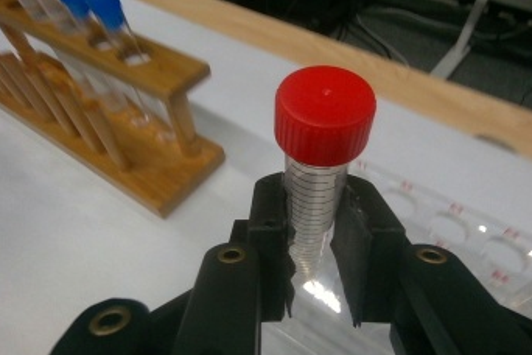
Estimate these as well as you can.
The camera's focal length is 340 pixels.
- Edge to edge, how wide is the red screw cap?
- 1.8 cm
- Tell me the distance between the camera and the red screw cap.
- 6.3 cm
- What's the z-distance of the wooden rack from the camera?
- 24.4 cm
